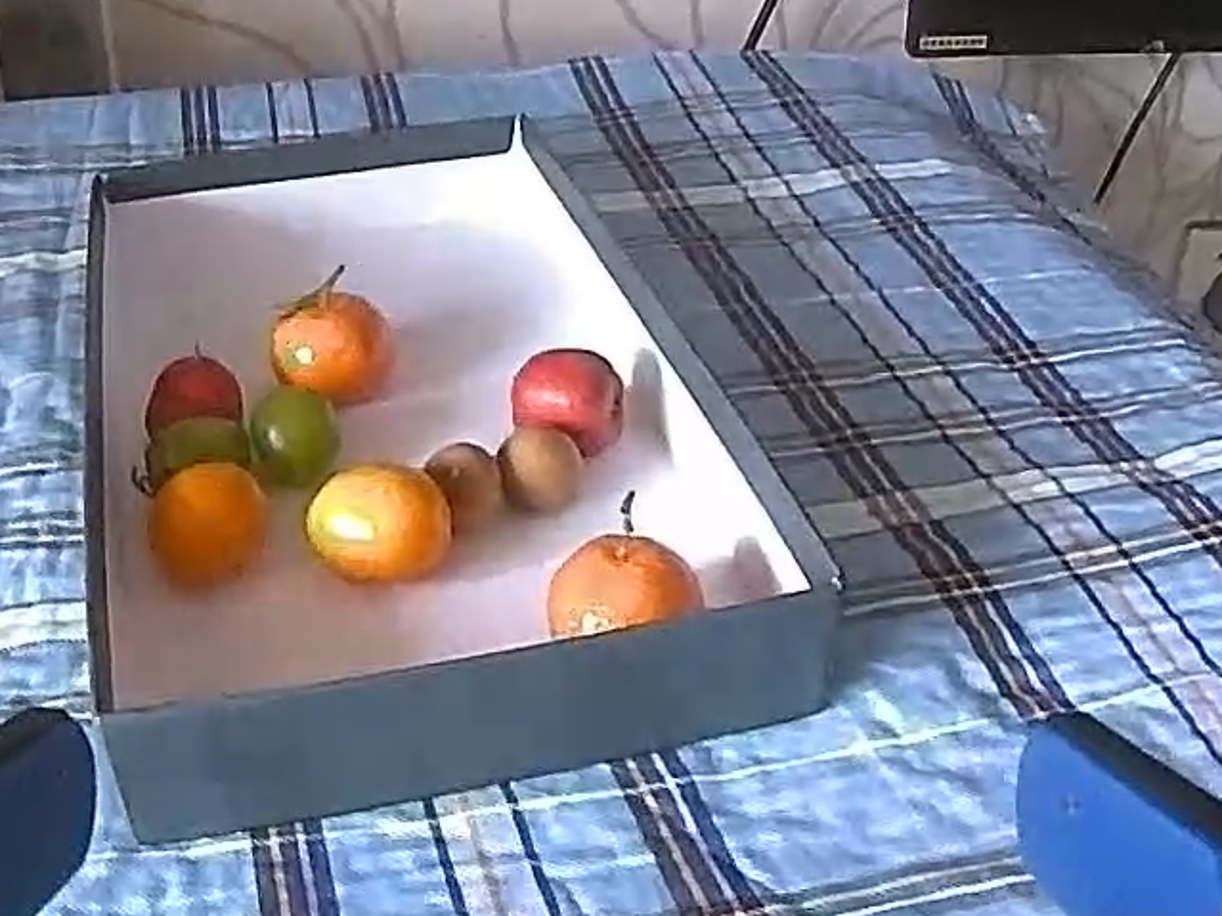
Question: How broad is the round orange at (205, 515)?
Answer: A grasp on the round orange at (205, 515) requires a jaw opening of about 1.3in.

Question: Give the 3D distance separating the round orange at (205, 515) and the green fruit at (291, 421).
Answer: The actual distance between the round orange at (205, 515) and the green fruit at (291, 421) is close to 2.0in.

